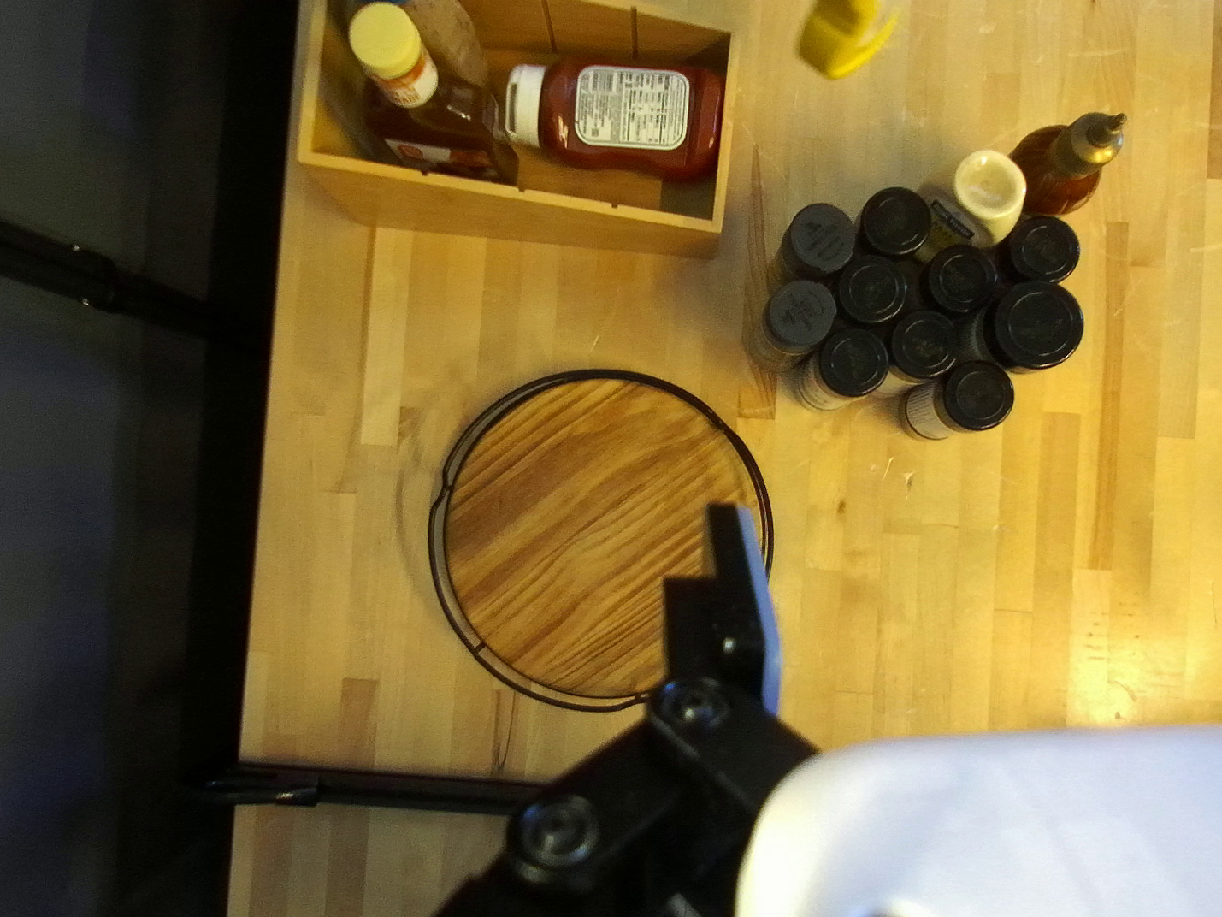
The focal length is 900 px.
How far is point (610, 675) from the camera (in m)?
0.645
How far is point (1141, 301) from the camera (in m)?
0.668
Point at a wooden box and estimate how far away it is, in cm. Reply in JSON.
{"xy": [611, 210], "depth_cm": 59.5}
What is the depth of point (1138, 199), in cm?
67.0
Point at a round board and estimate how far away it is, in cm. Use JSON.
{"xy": [587, 469], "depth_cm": 64.8}
